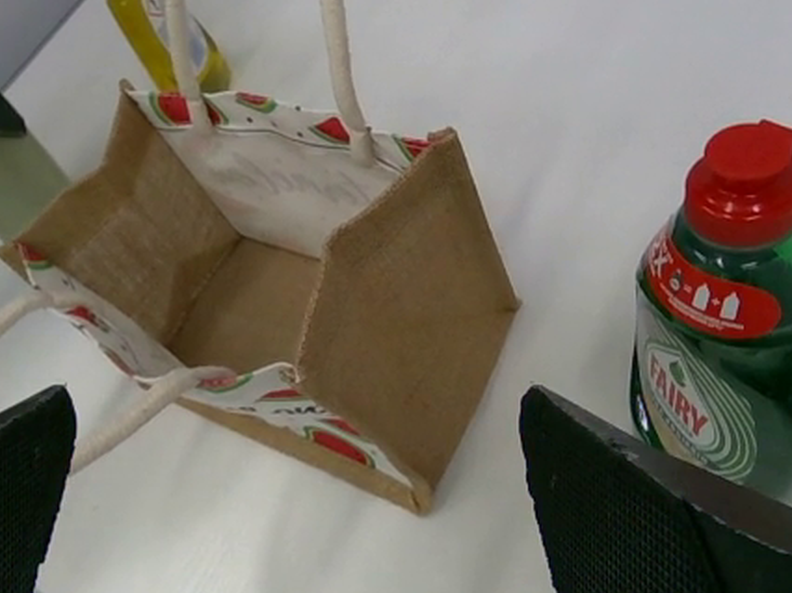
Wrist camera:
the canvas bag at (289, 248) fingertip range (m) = 0.358
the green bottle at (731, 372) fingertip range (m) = 0.165
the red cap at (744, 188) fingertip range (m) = 0.137
